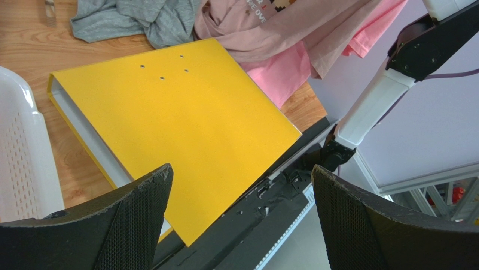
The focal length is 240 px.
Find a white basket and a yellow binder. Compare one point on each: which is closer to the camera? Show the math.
White basket: pixel (30, 191), depth ≈ 24.9 cm
Yellow binder: pixel (158, 107), depth ≈ 36.4 cm
Compare the depths: 24.9 < 36.4
Closer to the camera: white basket
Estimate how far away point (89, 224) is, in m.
0.067
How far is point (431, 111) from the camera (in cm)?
70.1
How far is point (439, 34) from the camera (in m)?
0.340
